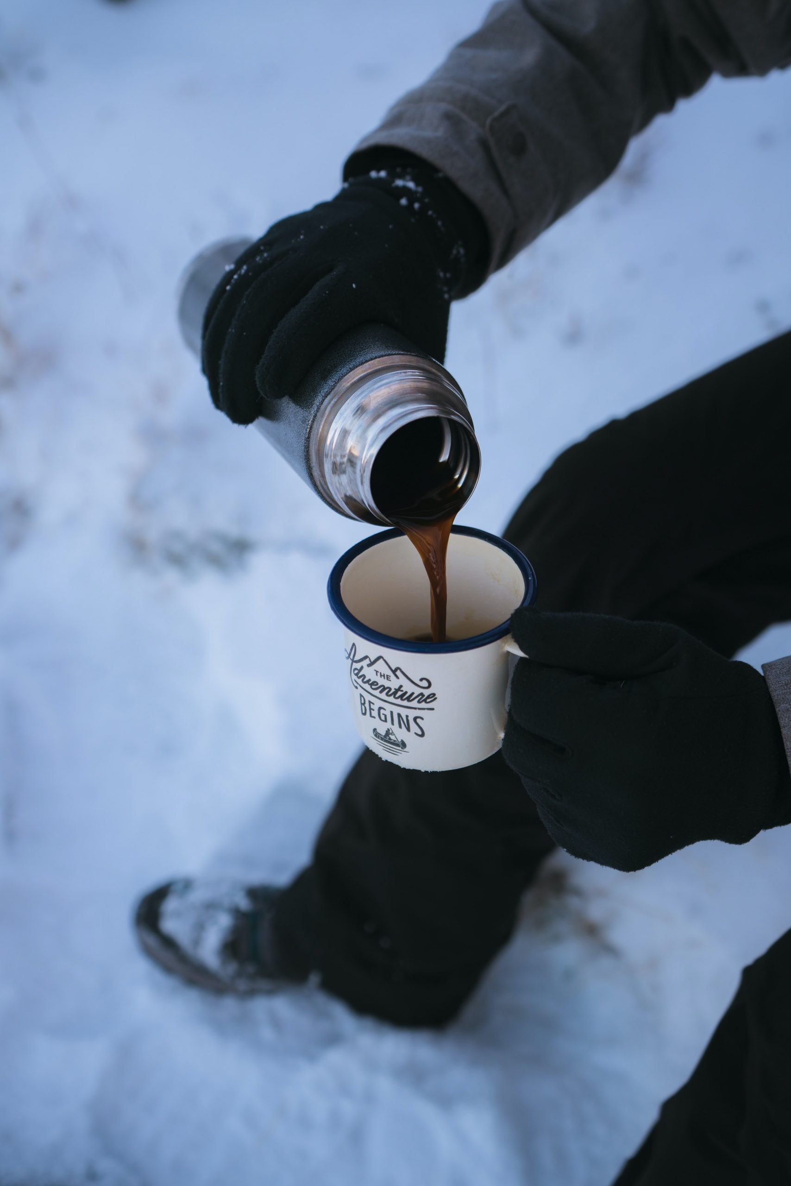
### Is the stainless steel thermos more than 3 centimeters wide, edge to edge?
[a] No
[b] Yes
[b]

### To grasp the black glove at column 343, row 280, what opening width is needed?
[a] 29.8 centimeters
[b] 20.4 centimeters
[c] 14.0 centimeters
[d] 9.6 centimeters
[d]

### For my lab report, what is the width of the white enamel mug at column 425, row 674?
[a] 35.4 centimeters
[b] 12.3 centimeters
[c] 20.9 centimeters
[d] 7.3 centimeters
[d]

